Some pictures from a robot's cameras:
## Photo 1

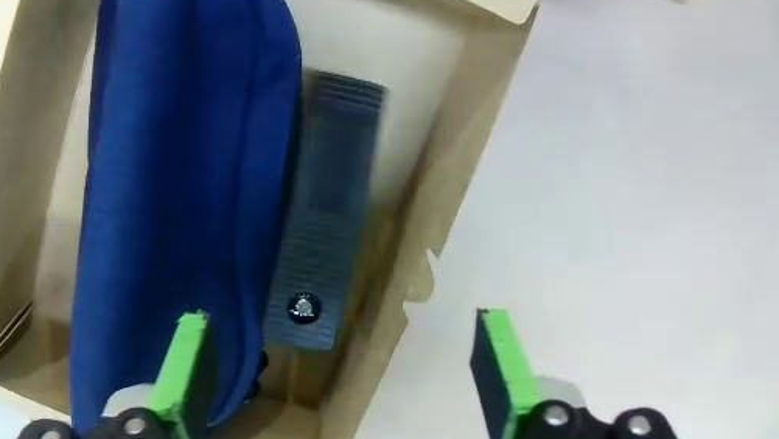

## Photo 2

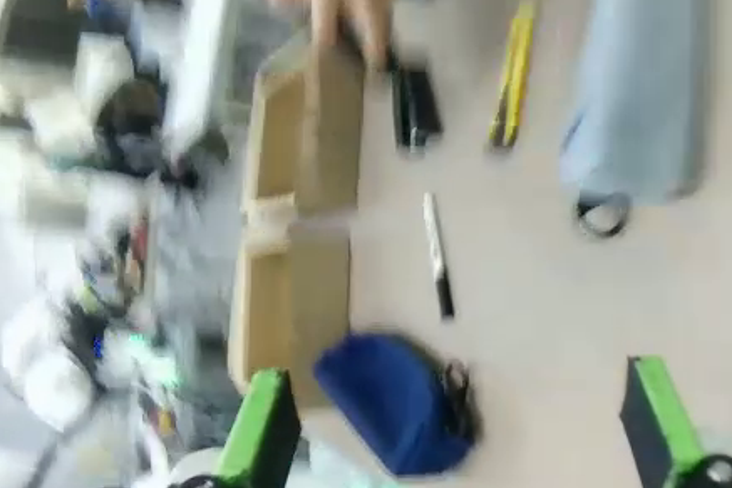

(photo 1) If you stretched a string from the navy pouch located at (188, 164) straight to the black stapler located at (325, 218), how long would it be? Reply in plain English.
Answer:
Measured in 3D, the distance from the navy pouch located at (188, 164) to the black stapler located at (325, 218) is 67 millimeters.
